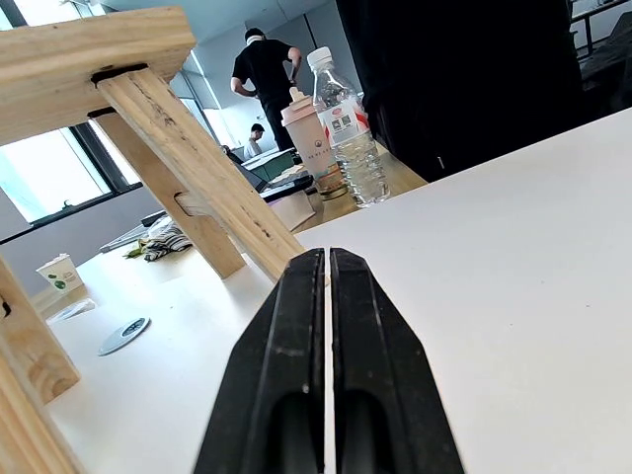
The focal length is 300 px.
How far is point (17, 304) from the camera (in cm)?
25.8
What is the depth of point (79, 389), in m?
0.271
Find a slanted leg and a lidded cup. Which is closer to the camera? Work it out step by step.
Slanted leg: at (202, 178), depth ≈ 21.9 cm
Lidded cup: at (305, 132), depth ≈ 55.1 cm
Depths: 21.9 < 55.1
Closer: slanted leg
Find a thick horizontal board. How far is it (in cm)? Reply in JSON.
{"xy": [89, 54], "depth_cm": 18.3}
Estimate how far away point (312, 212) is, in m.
0.548
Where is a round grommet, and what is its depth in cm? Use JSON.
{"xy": [124, 337], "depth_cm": 33.7}
